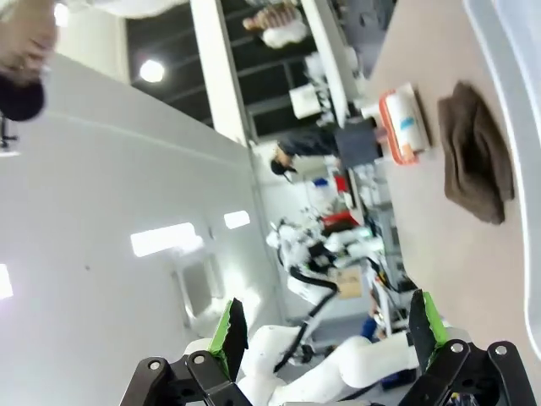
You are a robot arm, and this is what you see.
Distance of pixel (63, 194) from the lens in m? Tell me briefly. Close to 1.72 meters.
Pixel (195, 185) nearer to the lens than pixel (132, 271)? no
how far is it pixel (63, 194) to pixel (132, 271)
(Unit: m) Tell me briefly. Straight line: 0.83 meters.
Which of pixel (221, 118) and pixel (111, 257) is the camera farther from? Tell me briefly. Pixel (221, 118), by depth.
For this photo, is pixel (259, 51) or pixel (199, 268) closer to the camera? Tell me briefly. Pixel (199, 268), I think.
